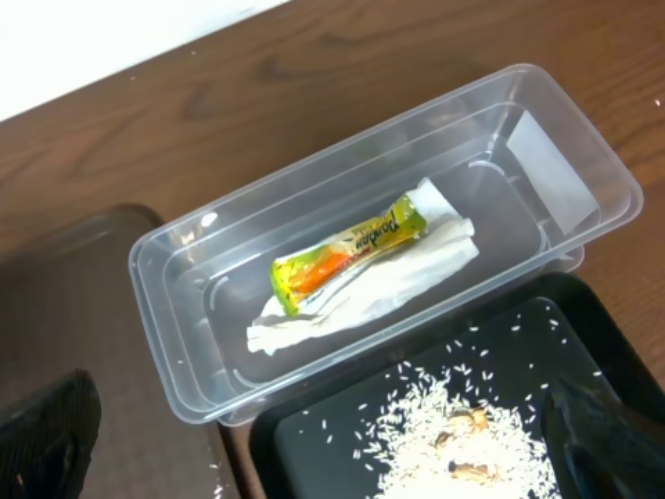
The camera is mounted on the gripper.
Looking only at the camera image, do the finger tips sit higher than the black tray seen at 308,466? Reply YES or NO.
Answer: YES.
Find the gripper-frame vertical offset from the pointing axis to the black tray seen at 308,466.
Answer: Down: 8.7in.
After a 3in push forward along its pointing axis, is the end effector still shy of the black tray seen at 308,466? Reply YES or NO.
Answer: YES.
